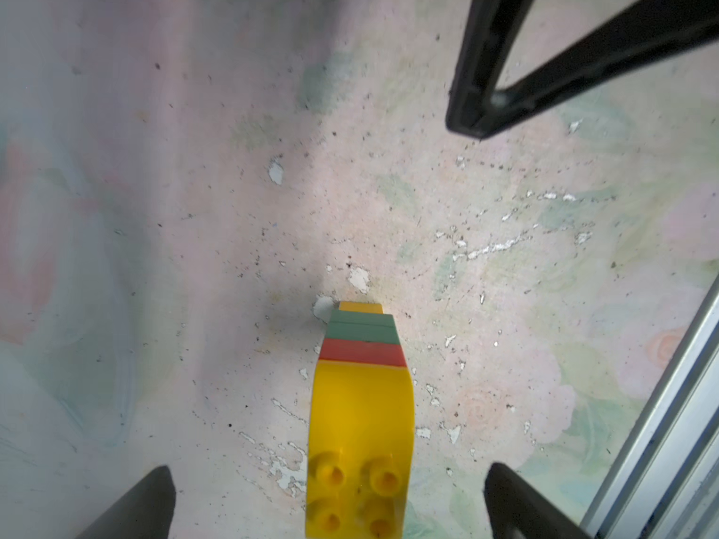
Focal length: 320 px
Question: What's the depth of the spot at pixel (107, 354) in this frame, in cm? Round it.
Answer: 25 centimetres

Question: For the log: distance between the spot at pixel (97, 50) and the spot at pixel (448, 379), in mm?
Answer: 337 millimetres

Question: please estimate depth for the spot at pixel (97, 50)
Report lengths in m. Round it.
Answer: 0.21 metres

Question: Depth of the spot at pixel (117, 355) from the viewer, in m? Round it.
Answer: 0.25 metres

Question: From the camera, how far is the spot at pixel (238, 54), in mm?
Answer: 211 millimetres

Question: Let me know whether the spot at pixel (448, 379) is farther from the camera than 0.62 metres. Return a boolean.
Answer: false

